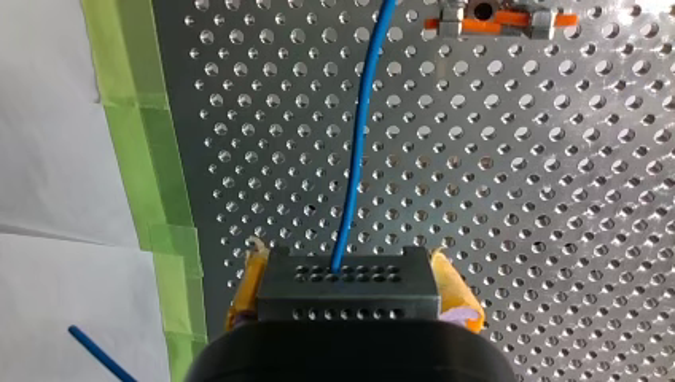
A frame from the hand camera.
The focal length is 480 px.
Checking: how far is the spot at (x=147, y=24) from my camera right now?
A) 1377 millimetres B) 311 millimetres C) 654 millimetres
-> B
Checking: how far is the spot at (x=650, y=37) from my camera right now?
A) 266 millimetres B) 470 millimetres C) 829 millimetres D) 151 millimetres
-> A
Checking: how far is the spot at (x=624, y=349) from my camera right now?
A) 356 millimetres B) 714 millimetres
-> A
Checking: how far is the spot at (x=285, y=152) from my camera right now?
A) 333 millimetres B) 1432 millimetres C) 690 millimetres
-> A
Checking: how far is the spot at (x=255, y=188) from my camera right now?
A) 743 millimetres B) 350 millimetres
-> B
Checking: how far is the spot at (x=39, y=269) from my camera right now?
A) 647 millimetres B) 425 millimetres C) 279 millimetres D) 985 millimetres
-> B
